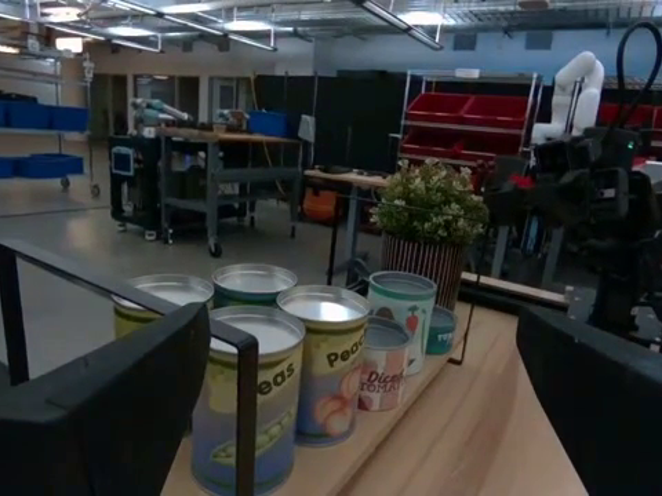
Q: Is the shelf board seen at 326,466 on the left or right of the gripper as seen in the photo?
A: Left.
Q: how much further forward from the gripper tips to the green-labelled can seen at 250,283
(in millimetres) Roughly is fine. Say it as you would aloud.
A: Two hundred twenty-six millimetres.
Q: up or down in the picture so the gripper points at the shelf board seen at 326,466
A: Down.
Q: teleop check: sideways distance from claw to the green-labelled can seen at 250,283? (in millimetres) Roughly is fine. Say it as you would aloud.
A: Seventy-seven millimetres to the left.
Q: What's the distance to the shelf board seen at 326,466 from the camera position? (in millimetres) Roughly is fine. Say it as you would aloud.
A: Three hundred four millimetres.
